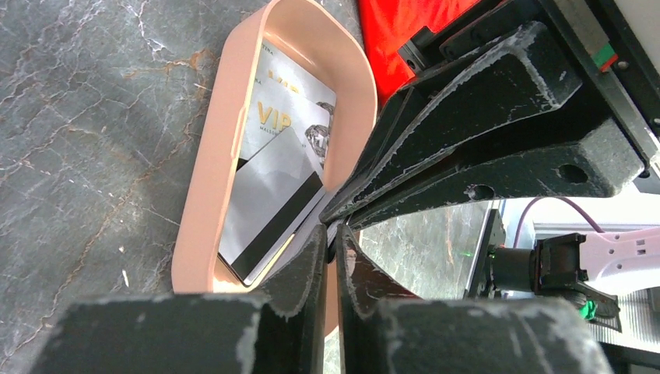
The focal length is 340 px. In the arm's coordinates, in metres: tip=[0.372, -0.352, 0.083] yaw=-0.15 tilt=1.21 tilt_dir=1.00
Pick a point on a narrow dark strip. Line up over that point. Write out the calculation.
Narrow dark strip: at (258, 248)
Spot straight below the gripper: (253, 231)
Offset right in the image ≈ 0.004 m
Offset up in the image ≈ -0.009 m
Image right, in the arm's axes = (cos(yaw), sin(yaw)) = (cos(-0.15), sin(-0.15)) = (0.989, -0.149)
Image up, in the arm's axes = (-sin(yaw), cos(yaw)) = (0.149, 0.989)
Move = offset right * image right + offset up * image up = 0.004 * (0.989, -0.149) + (-0.009) * (0.149, 0.989) = (0.003, -0.009) m
Goal = tip + move = (0.372, -0.352) + (0.003, -0.009) = (0.375, -0.361) m
Length of the move = sqrt(0.003^2 + (-0.009)^2) = 0.009 m
Lined up to begin with (within 0.02 m)? 0.009 < 0.02, so yes
